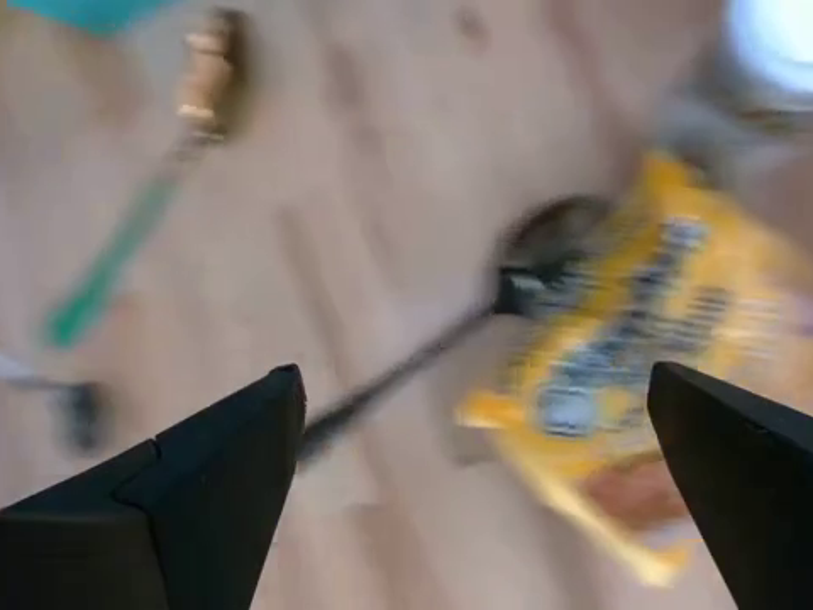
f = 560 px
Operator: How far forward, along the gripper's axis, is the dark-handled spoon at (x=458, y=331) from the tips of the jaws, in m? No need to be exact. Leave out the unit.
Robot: 0.15
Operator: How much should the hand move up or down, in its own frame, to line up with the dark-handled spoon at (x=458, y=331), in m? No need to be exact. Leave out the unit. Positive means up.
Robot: -0.05
